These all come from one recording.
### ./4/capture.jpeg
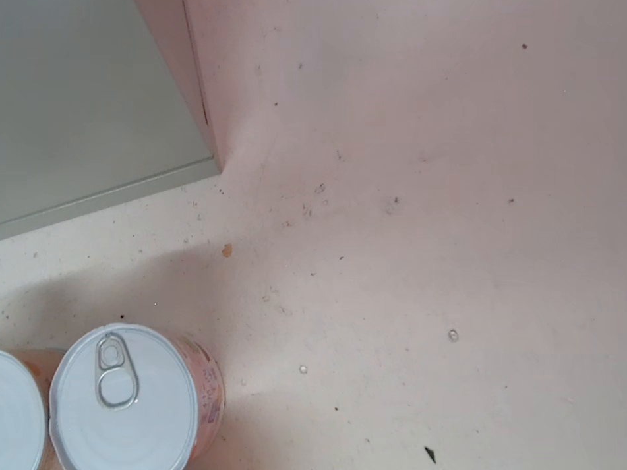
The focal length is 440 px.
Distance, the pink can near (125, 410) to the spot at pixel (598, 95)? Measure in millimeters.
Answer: 282
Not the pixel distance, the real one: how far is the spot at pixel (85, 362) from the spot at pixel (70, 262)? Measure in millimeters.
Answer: 95
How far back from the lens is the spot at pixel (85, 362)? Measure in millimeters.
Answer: 189
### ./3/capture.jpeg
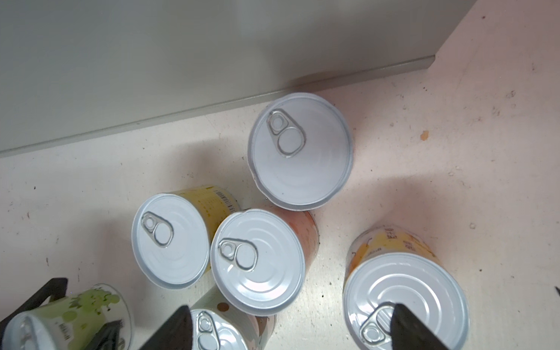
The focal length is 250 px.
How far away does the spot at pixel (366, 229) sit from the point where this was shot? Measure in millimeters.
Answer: 219
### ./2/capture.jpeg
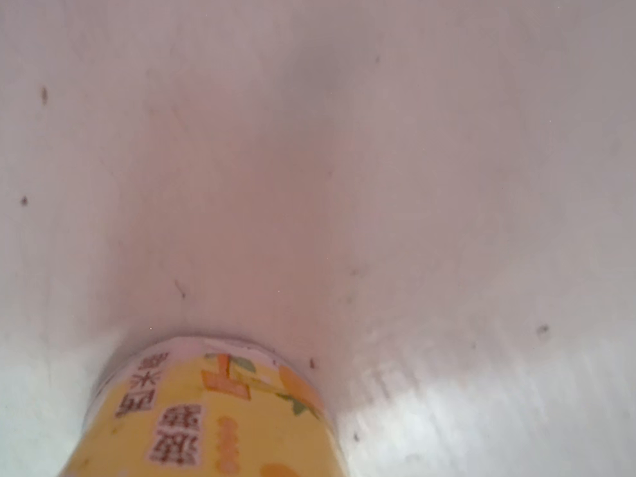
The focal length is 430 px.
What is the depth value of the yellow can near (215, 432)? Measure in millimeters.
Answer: 72
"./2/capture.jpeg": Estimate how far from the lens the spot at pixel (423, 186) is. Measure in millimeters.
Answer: 116
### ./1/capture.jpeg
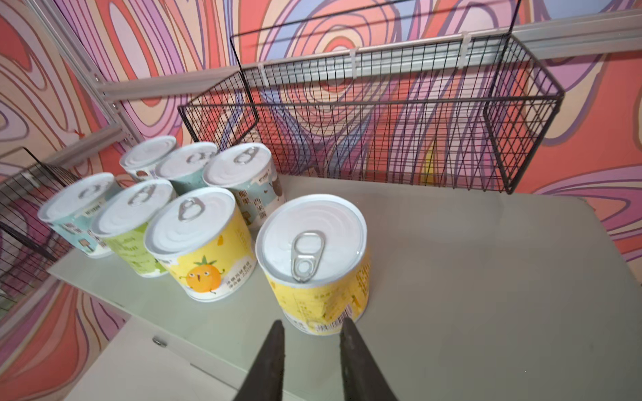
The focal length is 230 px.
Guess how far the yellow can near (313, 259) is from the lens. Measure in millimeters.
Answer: 134
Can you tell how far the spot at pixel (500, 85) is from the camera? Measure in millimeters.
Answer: 333
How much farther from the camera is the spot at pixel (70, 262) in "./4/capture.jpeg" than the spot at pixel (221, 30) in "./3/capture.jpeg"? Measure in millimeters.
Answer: 146
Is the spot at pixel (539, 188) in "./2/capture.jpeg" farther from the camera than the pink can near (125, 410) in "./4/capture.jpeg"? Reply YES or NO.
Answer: NO.
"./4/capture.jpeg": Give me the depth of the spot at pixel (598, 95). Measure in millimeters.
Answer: 283
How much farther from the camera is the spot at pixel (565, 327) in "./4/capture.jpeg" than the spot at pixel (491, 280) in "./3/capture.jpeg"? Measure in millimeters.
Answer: 62
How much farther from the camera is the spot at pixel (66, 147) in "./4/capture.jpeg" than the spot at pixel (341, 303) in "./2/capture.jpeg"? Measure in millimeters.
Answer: 79
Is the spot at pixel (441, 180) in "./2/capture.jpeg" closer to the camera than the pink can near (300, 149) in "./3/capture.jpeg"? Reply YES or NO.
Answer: YES.
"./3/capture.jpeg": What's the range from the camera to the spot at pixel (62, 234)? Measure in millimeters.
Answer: 333
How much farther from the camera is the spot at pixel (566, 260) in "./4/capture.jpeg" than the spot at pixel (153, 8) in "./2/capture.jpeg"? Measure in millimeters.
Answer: 162
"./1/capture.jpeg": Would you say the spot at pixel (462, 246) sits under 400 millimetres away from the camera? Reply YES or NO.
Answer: YES.
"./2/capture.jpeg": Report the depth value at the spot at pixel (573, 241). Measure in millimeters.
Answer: 123
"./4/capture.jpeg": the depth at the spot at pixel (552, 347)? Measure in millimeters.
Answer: 254
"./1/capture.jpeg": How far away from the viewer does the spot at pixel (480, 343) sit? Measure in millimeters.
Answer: 149
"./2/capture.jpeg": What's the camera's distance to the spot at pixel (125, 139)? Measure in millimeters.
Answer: 105
